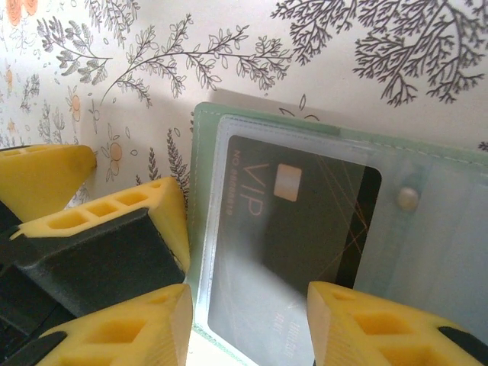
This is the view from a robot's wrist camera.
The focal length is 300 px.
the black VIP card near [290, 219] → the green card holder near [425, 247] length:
3.9 centimeters
